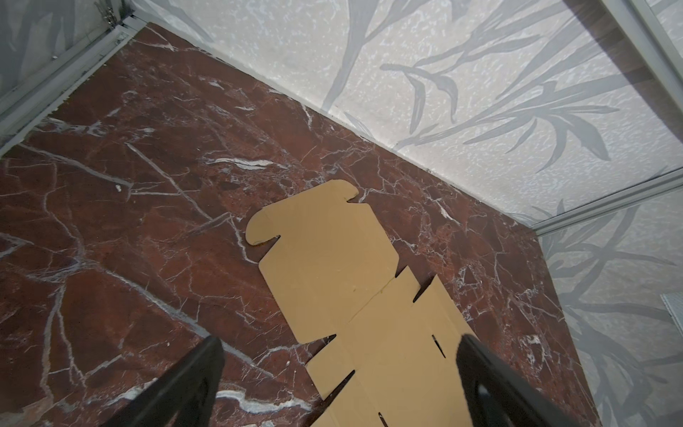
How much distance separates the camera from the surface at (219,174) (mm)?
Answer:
The camera is 354 mm from the surface at (219,174).
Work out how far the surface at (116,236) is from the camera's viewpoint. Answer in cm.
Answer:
Close to 26.8 cm.
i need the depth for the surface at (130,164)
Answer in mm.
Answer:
About 304 mm.
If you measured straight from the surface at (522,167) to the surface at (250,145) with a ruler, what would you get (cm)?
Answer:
Around 67.8 cm, point to point.
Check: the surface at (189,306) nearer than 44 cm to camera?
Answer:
Yep.
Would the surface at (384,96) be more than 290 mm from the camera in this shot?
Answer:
Yep.
